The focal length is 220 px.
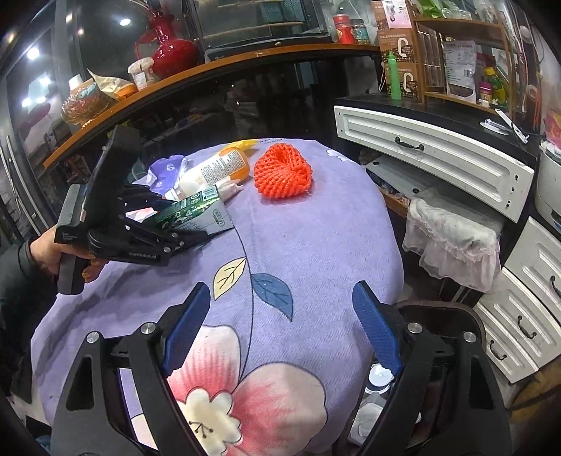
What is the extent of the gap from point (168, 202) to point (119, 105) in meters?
0.569

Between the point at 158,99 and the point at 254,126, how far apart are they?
128.0cm

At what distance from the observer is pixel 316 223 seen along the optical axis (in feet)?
0.760

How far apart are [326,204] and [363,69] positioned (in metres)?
1.187

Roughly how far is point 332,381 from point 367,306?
6.4cm

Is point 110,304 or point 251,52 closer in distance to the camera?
point 110,304

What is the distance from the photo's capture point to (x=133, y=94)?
475 mm

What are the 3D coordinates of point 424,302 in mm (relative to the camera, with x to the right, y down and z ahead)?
(234, 124, 279)

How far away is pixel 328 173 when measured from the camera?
1.020 ft

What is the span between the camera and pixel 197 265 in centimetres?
22.3

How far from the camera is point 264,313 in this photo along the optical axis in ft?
0.532

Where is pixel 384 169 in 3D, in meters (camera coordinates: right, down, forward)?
(0.438, -0.240, 0.817)

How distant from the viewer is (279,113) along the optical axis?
58.73 inches

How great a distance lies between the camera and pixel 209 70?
1.809 ft

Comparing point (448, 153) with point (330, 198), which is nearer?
point (330, 198)

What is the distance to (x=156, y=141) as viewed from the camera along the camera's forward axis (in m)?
1.379

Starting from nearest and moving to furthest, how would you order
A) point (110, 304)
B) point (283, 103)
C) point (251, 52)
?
1. point (110, 304)
2. point (251, 52)
3. point (283, 103)

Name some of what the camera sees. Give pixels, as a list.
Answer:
- dark bin (473,326)
- lace cloth (452,239)
- red vase (168,46)
